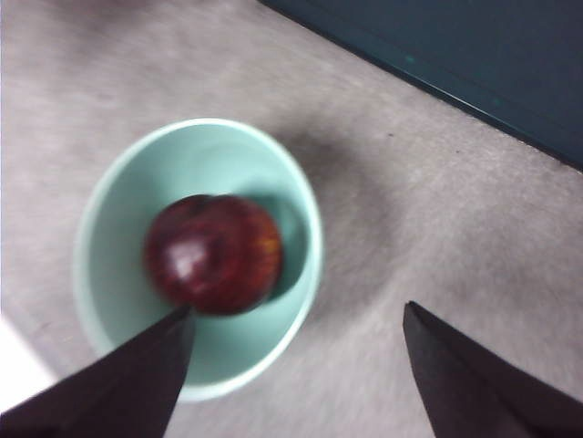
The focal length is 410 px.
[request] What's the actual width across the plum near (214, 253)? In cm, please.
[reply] 6.5
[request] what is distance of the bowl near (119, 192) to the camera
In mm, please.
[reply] 194
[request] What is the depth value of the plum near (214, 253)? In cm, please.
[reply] 17.4
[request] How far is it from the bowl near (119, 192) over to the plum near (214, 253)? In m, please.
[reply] 0.059
